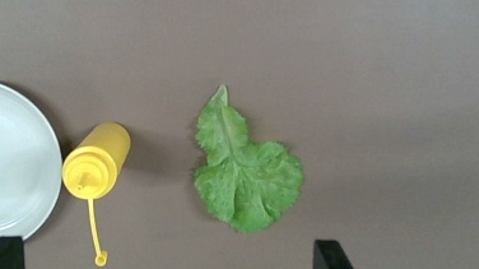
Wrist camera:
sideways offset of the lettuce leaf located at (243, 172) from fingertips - right by 6 centimeters
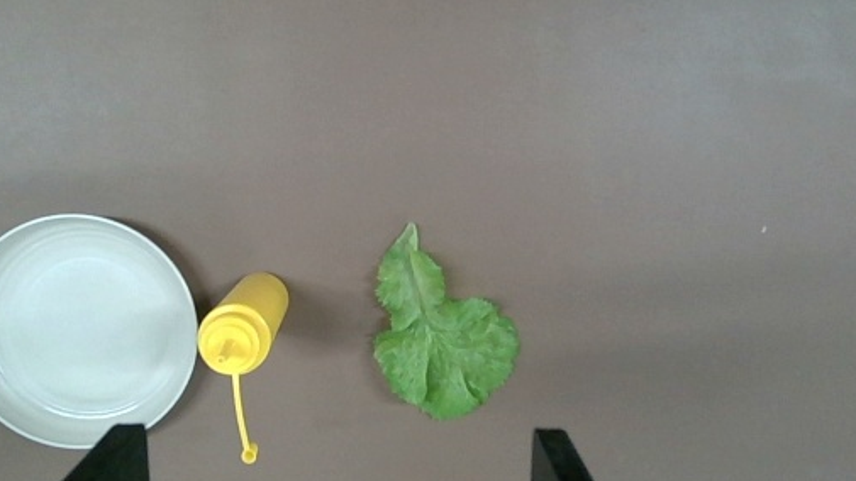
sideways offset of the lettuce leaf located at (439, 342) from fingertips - right by 6 centimeters
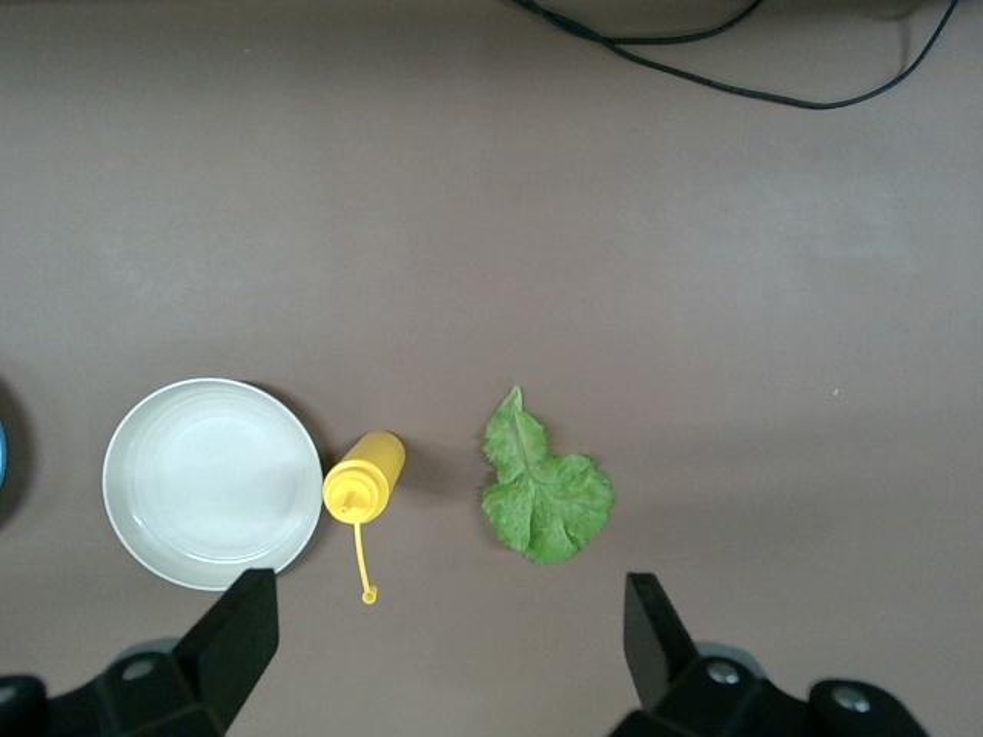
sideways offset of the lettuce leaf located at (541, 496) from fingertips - right by 6 centimeters
